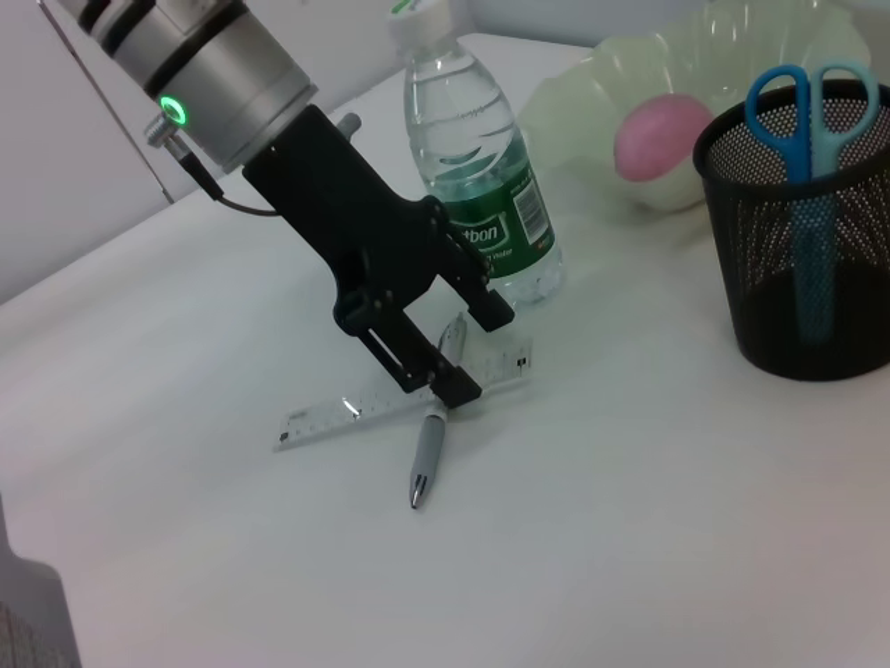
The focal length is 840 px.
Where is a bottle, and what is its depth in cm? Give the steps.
Pixel: (476, 188)
Opposite edges: (418, 172), (520, 131)
Span in the image = sqrt((520 - 418)^2 + (172 - 131)^2) = 110 px
Real span ≈ 5.8 cm
Distance from the camera = focal length * real span / span in the image = 840 * 5.8 / 110 = 44.3 cm
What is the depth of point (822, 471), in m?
0.34
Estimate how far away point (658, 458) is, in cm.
37.0
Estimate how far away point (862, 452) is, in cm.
33.5
